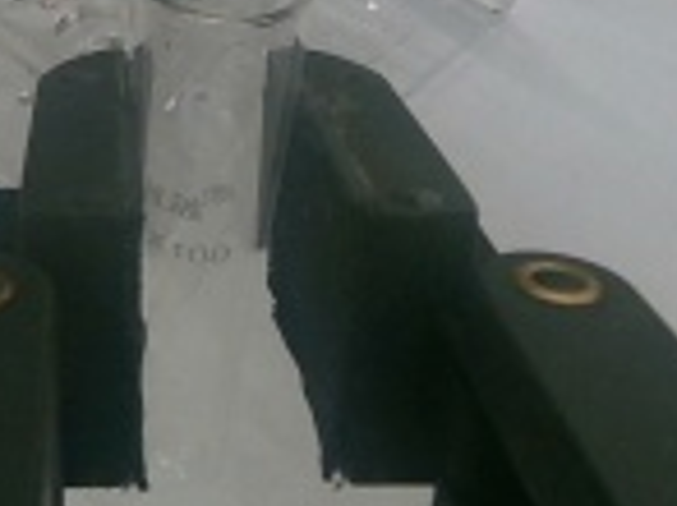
Which object has the greater depth, pixel (541, 34) or pixel (255, 246)? Answer: pixel (541, 34)
Checking: how far is pixel (582, 39) from pixel (389, 29) in cm? Answer: 5.5
Is pixel (439, 259) nearer the camera than pixel (389, 29) is? Write 1 for yes and 0 for no. Answer: 1
What's the additional depth of pixel (375, 16) compared with pixel (200, 218) in cm? Answer: 17.6
